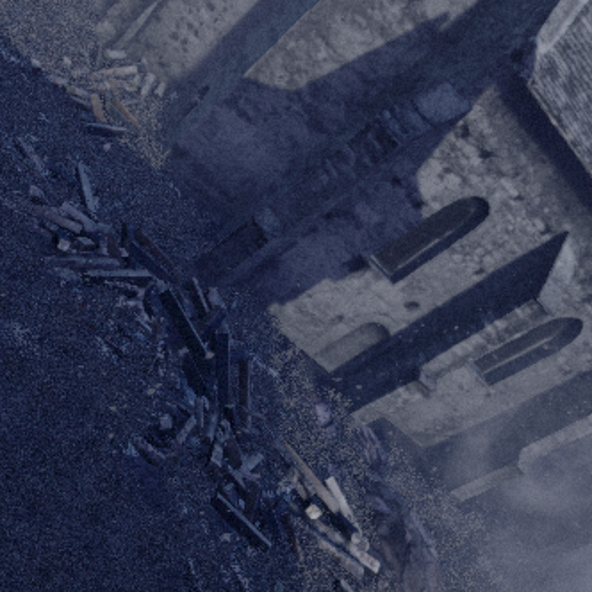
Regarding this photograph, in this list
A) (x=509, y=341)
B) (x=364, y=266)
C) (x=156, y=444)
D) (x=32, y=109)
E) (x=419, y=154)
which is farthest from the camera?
(x=509, y=341)

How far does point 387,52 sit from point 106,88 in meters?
6.47

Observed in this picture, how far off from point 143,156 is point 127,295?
4435 mm

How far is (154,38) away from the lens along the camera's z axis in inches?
616

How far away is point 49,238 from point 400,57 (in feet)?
28.1

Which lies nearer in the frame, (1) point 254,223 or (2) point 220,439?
(2) point 220,439

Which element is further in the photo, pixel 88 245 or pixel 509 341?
pixel 509 341

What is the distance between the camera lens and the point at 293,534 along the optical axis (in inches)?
372

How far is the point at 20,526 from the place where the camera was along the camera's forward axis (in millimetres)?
5705

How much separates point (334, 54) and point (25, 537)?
35.9ft

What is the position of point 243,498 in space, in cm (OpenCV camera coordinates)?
(-91, 320, 921)

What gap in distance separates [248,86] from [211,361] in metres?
6.35

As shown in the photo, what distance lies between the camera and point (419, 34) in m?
12.5

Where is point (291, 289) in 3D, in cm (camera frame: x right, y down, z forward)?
(-21, -17, 1343)

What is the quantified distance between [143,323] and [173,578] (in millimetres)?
4019

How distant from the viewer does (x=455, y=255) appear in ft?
43.4

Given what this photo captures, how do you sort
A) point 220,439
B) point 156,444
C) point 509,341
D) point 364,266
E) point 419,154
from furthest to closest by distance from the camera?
point 509,341 → point 364,266 → point 419,154 → point 220,439 → point 156,444

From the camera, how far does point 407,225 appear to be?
41.4 ft

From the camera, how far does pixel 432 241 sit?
43.7 ft

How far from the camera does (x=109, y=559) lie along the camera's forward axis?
6.56 m

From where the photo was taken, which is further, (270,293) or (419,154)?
(270,293)

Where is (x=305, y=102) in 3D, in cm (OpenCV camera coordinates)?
(13, -444, 1308)

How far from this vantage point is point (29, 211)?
8.36 metres
